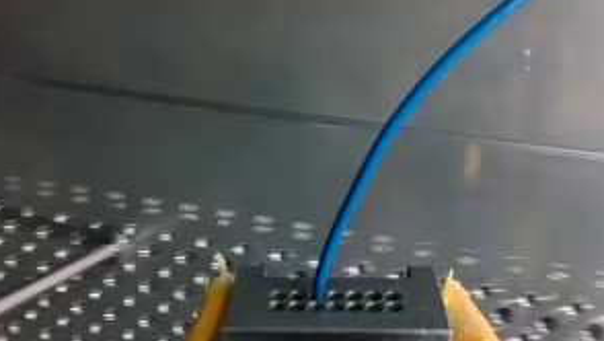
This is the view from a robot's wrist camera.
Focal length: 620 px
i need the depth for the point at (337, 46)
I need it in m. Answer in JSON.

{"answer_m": 0.28}

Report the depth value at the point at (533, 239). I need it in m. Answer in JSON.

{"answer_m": 0.27}

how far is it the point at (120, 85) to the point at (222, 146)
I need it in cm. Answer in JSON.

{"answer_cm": 6}

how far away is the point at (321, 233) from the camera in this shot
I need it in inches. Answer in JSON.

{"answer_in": 12}

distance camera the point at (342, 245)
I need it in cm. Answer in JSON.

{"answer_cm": 30}

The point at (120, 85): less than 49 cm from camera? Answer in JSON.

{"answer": true}

